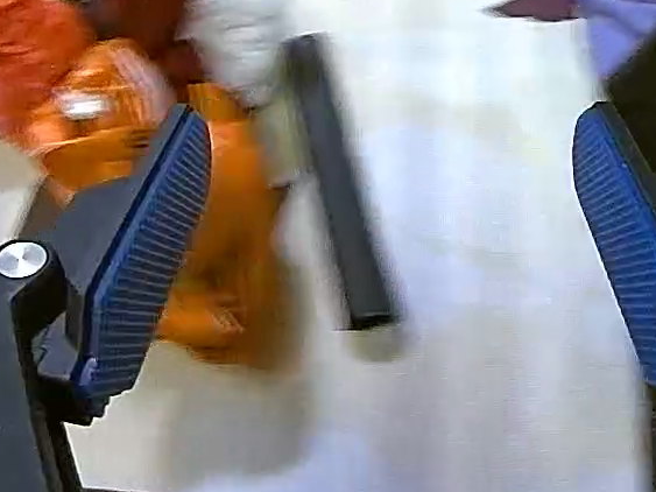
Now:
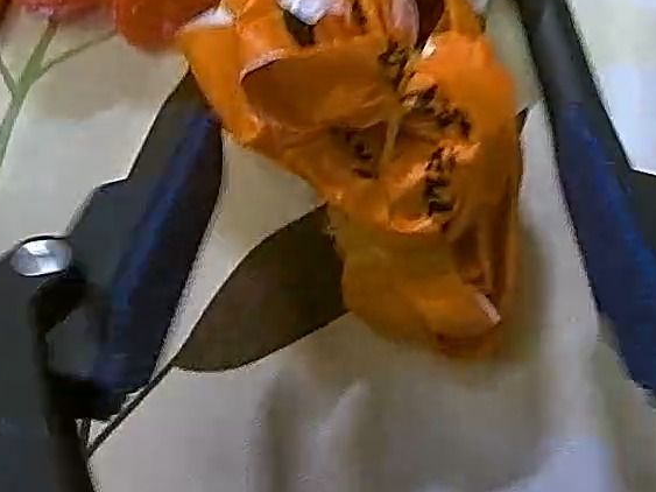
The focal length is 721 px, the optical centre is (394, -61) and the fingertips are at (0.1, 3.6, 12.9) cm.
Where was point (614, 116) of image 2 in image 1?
[369, 174]
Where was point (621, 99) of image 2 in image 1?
[376, 161]
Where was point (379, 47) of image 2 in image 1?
[128, 134]
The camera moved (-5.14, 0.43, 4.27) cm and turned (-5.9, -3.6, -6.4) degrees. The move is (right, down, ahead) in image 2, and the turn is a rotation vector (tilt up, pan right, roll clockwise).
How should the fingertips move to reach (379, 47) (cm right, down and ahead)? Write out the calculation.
Match in image 1: (128, 134)
Lens distortion: too large to triangulate
Depth by eye ≈ 10.9 cm
Right of the camera = (x - centre x) × depth / focal length = (379 - 394) × 10.9 / 721 = -0.2 cm
Down from the camera = (y - centre y) × depth / focal length = (47 - (-61)) × 10.9 / 721 = 1.6 cm
From the fingertips = (right, down, depth) - fingertips = (-0.2, 1.6, 10.9) - (0.1, 3.6, 12.9) = (-0.3, -2.0, -2.0) cm
Between the fingers? no
